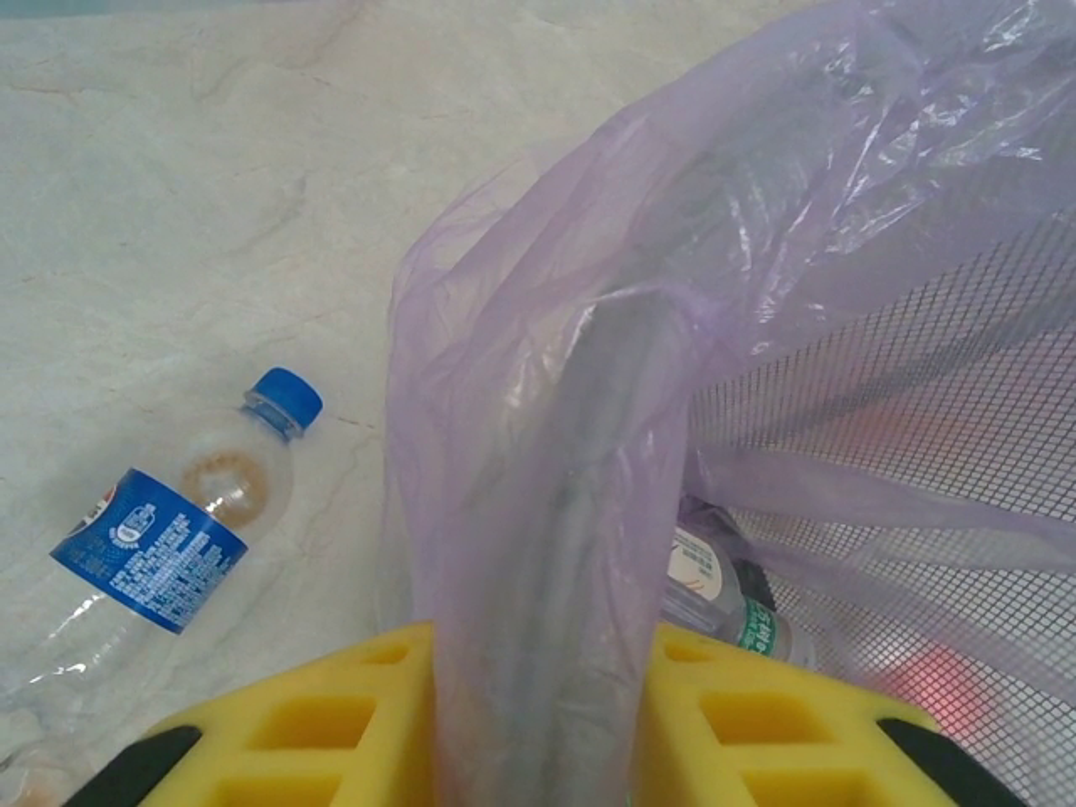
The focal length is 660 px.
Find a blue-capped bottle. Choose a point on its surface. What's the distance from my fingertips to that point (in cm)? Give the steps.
Where the fingertips would meet: pixel (534, 655), depth ≈ 9.3 cm
Blue-capped bottle: pixel (143, 562), depth ≈ 24.0 cm
Ahead = object depth − fingertip depth = 24.0 − 9.3 = 14.7 cm
Right of the fingertips ≈ -14.2 cm
Down from the fingertips ≈ 2.2 cm
Distance = √(ahead² + right² + down²) = √(14.7² + (-14.2)² + 2.2²) = 20.6 cm
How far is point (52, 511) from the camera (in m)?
0.28
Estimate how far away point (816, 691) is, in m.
0.07
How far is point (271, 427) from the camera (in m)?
0.32
